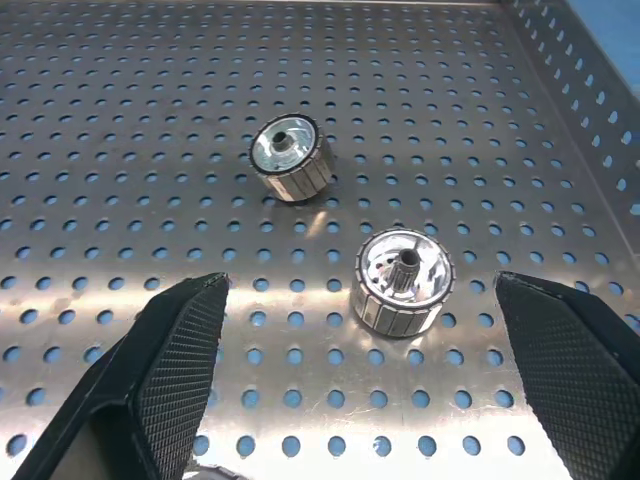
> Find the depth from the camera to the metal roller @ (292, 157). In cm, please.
20.9 centimeters
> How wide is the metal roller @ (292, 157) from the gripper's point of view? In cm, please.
3.9 centimeters
